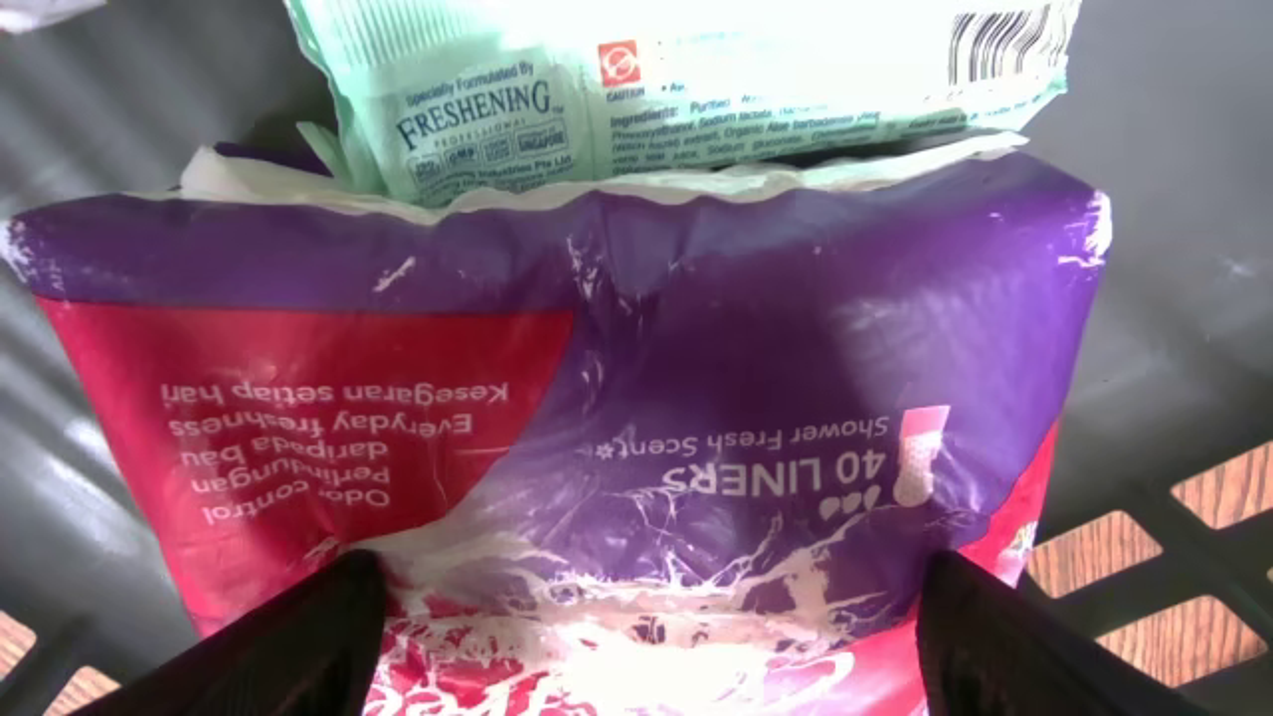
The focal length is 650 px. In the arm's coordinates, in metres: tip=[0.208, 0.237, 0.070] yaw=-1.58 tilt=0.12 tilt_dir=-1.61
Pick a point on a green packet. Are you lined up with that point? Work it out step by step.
Green packet: at (510, 96)
Spot straight below the gripper: (631, 587)
Error right in the image: about -0.014 m
Error up in the image: about 0.065 m
Image right, in the arm's axes = (cos(yaw), sin(yaw)) = (cos(-1.58), sin(-1.58)) = (-0.009, -1.000)
Image up, in the arm's axes = (-sin(yaw), cos(yaw)) = (1.000, -0.009)
Move = error right * image right + error up * image up = -0.014 * (-0.009, -1.000) + 0.065 * (1.000, -0.009) = (0.065, 0.013) m
Goal = tip + move = (0.208, 0.237) + (0.065, 0.013) = (0.273, 0.250) m
Distance to move = sqrt(0.065^2 + 0.013^2) = 0.066 m
Lined up (within 0.02 m)? 0.066 >= 0.02, so no
